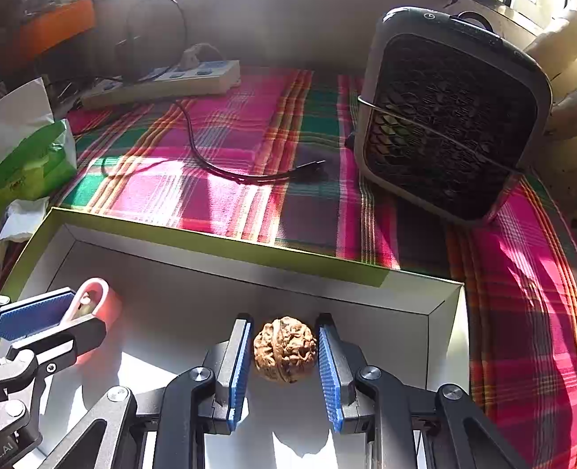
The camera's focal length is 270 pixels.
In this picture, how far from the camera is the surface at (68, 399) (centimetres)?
9.1 centimetres
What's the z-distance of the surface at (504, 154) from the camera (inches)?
4.5 inches
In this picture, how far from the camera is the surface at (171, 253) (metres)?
0.134 metres
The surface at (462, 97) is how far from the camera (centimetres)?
11.2 centimetres
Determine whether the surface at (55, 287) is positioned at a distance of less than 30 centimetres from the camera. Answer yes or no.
yes
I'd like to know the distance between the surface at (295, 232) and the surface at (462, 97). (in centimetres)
12.8 centimetres
